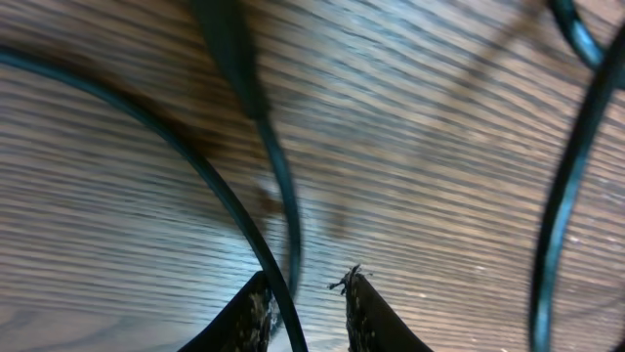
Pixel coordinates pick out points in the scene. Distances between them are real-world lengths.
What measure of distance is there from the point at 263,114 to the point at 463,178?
0.068 meters

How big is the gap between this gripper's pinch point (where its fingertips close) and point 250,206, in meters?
0.031

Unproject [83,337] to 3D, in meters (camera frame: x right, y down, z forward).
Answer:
(-0.083, 0.058, 0.113)

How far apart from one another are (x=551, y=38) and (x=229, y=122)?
9.3cm

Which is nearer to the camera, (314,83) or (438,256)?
(314,83)

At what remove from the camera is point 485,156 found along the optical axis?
102 millimetres

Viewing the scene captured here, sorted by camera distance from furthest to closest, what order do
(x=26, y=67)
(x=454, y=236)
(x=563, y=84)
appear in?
1. (x=454, y=236)
2. (x=563, y=84)
3. (x=26, y=67)

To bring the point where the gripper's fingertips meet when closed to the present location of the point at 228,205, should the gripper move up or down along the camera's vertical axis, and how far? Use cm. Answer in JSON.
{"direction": "up", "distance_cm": 2.5}

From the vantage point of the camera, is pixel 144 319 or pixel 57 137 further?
pixel 144 319

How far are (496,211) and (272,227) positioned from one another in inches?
3.12

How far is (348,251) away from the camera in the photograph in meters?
0.112

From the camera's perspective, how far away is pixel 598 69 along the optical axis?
9.4 cm

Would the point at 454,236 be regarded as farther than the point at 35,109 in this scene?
Yes

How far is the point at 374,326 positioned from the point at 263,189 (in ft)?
0.167

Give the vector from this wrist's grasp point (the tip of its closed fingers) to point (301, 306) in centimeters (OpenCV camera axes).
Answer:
(-0.4, 1.6, 2.5)

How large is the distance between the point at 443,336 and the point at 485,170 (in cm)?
8.1

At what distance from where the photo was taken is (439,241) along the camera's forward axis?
4.52 inches

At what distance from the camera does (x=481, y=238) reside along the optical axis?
11.7cm

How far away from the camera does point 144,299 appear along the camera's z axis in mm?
109

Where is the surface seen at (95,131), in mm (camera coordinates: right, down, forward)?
(-58, -12, 83)

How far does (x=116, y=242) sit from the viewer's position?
98 mm

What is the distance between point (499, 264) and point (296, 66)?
0.109 metres

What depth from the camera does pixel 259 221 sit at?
0.102 m

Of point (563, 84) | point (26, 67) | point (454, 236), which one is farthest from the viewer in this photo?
point (454, 236)

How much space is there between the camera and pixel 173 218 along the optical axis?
0.097 meters

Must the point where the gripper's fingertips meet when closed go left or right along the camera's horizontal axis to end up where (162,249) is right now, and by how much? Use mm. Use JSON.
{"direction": "left", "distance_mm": 47}

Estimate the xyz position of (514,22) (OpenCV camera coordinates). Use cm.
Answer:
(5.4, -4.2, 8.5)
